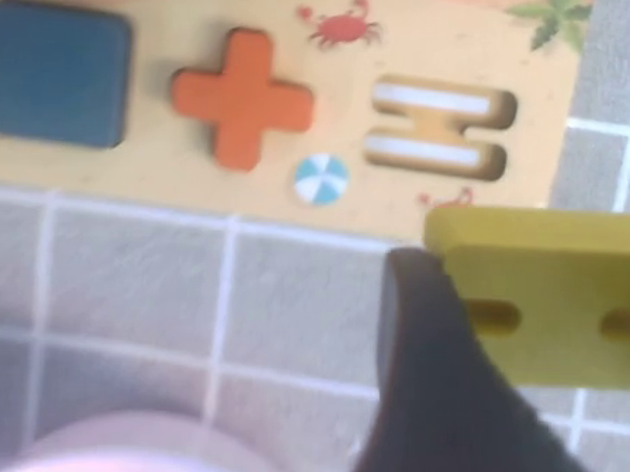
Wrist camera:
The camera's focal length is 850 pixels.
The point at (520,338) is 102 mm above the table.
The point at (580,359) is 102 mm above the table.
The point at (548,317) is 103 mm above the table.
